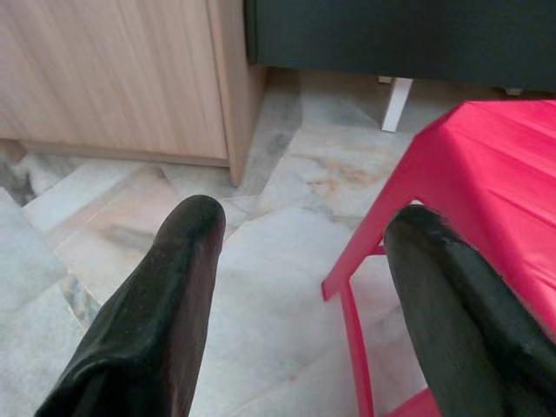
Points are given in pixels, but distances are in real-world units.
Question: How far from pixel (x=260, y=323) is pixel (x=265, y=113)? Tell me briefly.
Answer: Best guess: 59.1 cm.

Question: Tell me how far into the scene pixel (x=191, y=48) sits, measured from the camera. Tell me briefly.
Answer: Looks like 55.4 cm.

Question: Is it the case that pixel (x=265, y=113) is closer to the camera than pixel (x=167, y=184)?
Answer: no

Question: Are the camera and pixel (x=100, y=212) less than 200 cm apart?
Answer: yes

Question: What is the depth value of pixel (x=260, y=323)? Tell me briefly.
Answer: Maybe 62.2 cm.

